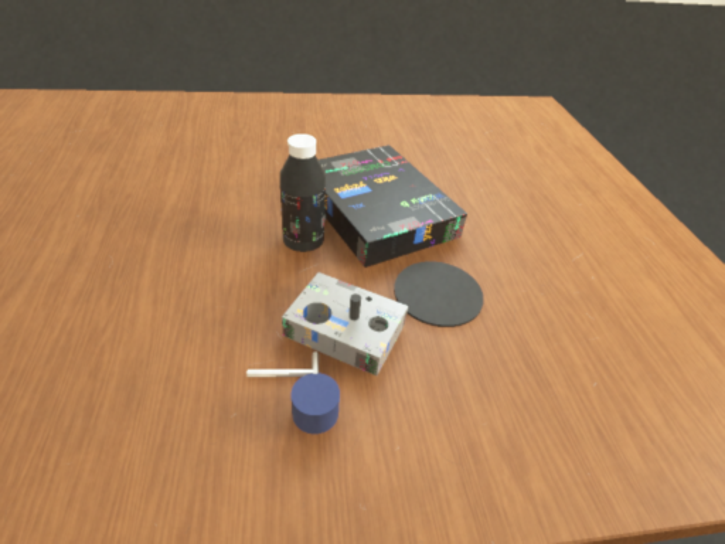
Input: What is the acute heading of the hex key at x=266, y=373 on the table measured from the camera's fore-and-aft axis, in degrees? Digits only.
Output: 83
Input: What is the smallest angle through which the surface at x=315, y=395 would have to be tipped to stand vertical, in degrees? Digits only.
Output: 90
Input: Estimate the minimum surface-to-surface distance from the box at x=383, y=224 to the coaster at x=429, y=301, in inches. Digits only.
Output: 0.8
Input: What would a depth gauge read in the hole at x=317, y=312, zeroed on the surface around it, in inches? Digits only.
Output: 0.9
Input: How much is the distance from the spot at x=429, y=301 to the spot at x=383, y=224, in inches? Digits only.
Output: 4.4
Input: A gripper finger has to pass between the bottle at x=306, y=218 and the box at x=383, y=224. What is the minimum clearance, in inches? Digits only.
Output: 0.7
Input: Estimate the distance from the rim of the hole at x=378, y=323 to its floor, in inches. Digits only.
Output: 0.4
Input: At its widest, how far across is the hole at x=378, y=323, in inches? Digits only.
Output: 0.8
